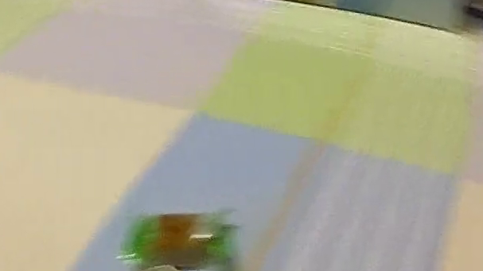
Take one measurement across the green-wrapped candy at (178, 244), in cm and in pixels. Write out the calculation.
Actual span ≈ 4.6 cm
Edge pixels: (123, 244), (235, 244)
Apparent span = 235 − 123 = 112 px
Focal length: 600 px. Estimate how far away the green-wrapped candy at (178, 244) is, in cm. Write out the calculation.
Depth = focal length × actual span / apparent span = 600 × 4.6 / 112 = 24.6 cm
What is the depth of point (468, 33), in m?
0.389
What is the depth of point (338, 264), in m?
0.246
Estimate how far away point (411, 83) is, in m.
0.342
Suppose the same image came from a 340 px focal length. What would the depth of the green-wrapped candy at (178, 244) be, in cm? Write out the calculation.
Depth = focal length × actual span / apparent span = 340 × 4.6 / 112 = 14.0 cm
